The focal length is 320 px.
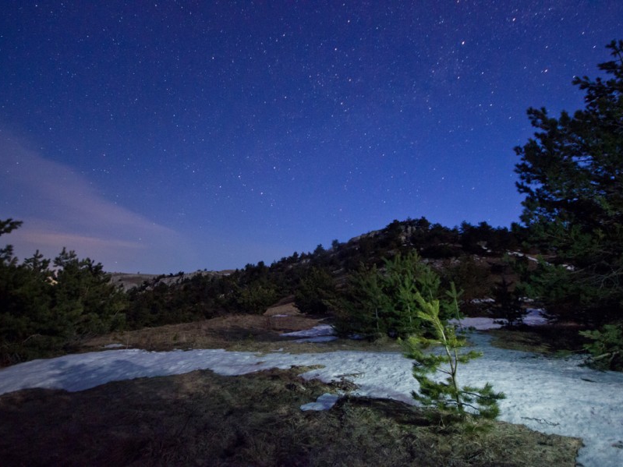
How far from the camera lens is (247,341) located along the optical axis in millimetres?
10931

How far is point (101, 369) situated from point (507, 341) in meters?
11.0

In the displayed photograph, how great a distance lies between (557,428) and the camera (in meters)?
3.60

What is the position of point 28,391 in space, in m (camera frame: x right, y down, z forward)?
(-6.16, 3.45, 6.74)

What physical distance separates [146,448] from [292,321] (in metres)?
13.7

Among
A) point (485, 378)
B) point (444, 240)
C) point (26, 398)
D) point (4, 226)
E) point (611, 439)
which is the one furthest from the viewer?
point (444, 240)

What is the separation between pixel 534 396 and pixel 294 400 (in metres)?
3.42

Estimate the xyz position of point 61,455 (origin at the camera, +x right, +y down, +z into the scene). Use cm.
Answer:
(-304, 271, 378)

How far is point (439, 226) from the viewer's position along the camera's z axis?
135ft

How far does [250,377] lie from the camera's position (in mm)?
6446

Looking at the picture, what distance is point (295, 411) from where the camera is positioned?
4.41 metres

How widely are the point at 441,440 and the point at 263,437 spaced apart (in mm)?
1963

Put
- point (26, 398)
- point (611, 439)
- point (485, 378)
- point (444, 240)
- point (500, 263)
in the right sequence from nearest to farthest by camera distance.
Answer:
point (611, 439) < point (485, 378) < point (26, 398) < point (500, 263) < point (444, 240)

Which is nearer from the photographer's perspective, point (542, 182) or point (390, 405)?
point (390, 405)

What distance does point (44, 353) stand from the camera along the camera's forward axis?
387 inches

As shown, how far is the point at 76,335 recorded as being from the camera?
11.3 metres

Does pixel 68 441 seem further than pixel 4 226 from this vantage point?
No

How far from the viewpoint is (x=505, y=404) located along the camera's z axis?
14.0ft

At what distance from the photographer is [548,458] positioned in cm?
298

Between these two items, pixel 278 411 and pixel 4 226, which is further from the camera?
pixel 4 226

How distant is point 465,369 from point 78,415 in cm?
677

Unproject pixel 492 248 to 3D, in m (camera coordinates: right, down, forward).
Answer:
(18.37, 1.54, 32.49)

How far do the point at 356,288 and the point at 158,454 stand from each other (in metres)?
8.63
